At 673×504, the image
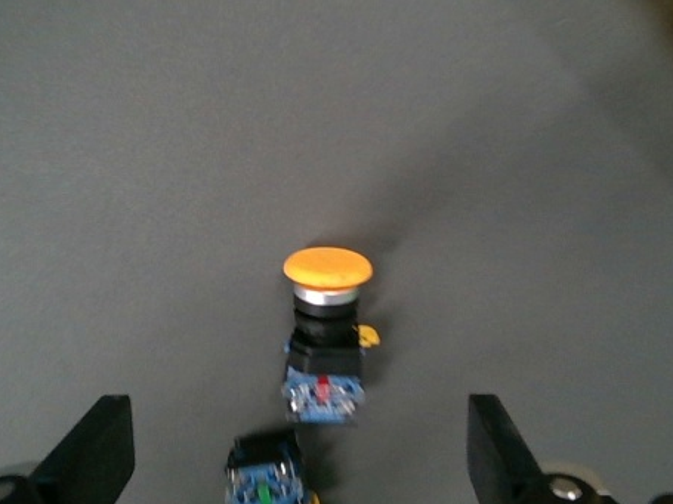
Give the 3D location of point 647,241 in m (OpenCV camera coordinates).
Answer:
(0.148, -0.005, 0.275)

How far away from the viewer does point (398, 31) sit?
0.808ft

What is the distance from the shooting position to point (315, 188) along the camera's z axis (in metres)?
0.265

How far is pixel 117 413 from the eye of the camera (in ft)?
0.468

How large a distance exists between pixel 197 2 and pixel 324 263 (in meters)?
0.127

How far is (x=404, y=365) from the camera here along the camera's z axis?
0.950 feet

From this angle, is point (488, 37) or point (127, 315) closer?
point (488, 37)

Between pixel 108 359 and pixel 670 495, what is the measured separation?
249 millimetres

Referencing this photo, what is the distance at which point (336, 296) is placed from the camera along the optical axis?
24.9 centimetres

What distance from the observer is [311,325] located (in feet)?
0.833

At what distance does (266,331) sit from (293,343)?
0.025 m

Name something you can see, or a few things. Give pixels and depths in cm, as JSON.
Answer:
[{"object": "orange-yellow button", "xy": [326, 302], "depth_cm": 24.9}]

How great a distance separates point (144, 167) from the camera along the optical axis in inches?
10.23

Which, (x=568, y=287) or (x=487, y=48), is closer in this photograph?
(x=487, y=48)

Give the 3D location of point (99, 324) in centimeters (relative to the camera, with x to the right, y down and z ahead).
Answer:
(-11.6, 3.5, 28.0)

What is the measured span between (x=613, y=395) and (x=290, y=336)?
0.167m

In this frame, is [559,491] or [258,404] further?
[258,404]

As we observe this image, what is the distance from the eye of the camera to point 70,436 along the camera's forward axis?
12.8 centimetres
